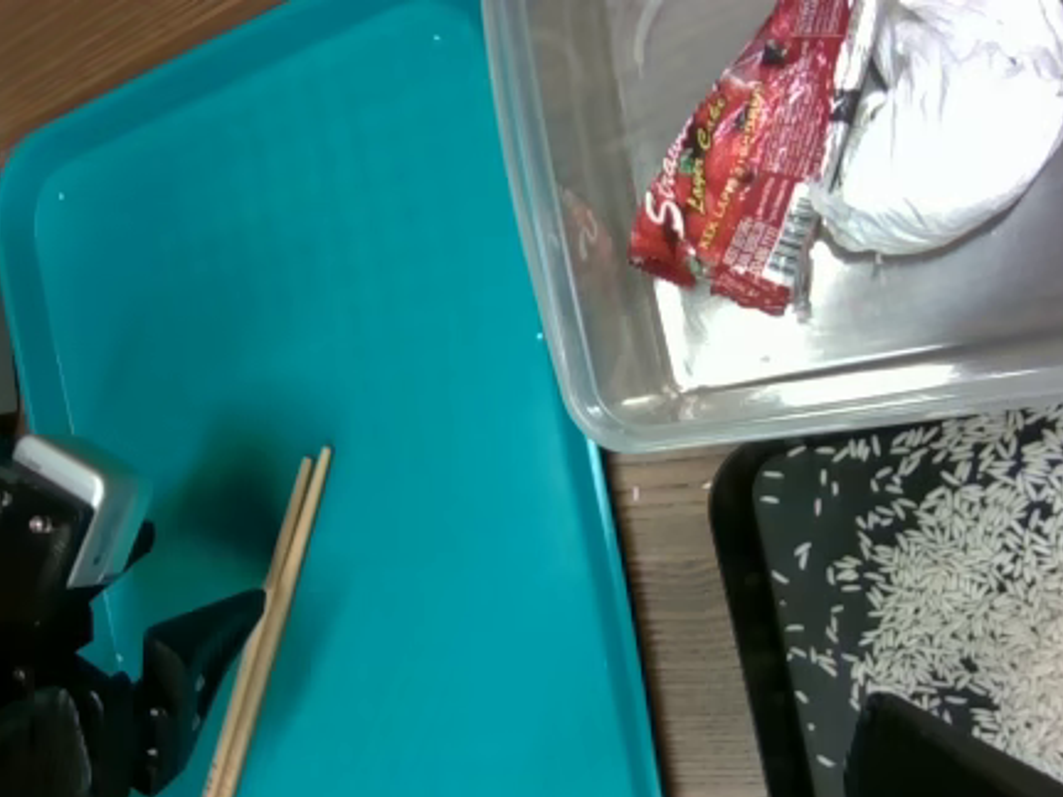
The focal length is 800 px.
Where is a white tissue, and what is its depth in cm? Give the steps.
Location: (958, 134)
Opposite edges: (877, 96), (1045, 159)
Size in pixels = sqrt((1045 - 877)**2 + (159 - 96)**2) = 179 px
Physical size ~ 4.9 cm
Distance = focal length * physical size / size in pixels = 800 * 4.9 / 179 = 21.9 cm
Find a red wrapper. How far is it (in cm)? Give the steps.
Location: (723, 225)
Opposite edges: (691, 121), (823, 162)
Size in pixels = sqrt((823 - 691)**2 + (162 - 121)**2) = 138 px
Physical size ~ 4.4 cm
Distance = focal length * physical size / size in pixels = 800 * 4.4 / 138 = 25.5 cm
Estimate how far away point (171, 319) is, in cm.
40.3
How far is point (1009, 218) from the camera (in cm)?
25.5
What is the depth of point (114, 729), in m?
0.276
